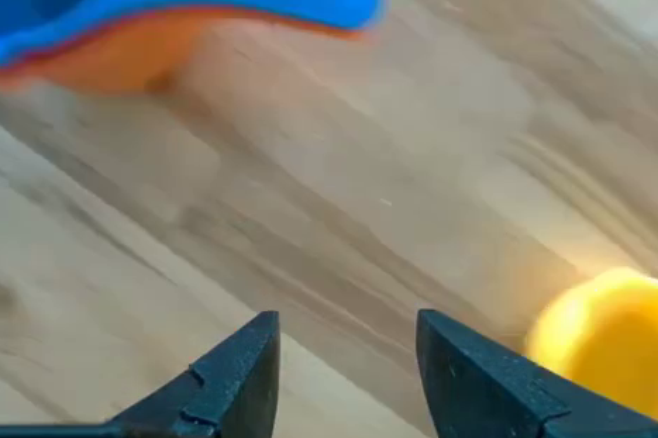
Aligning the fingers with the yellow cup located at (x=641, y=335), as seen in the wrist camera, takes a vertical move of 3 centimeters down.
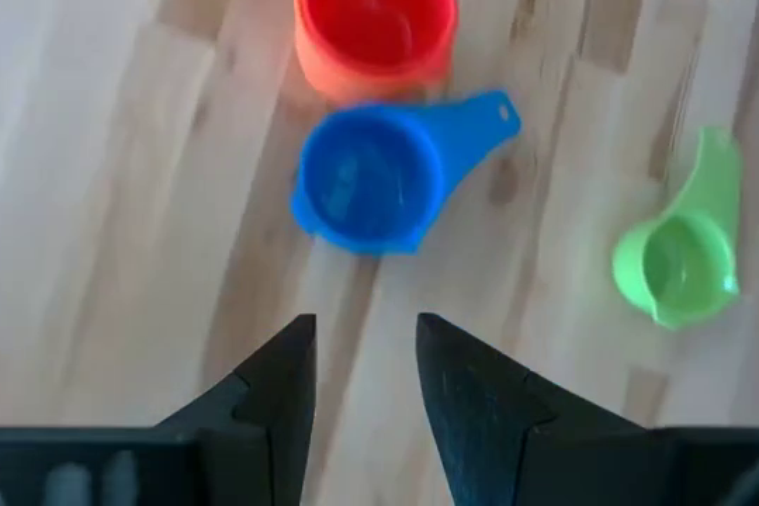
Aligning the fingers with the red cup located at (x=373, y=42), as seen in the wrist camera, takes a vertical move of 8 centimeters up.
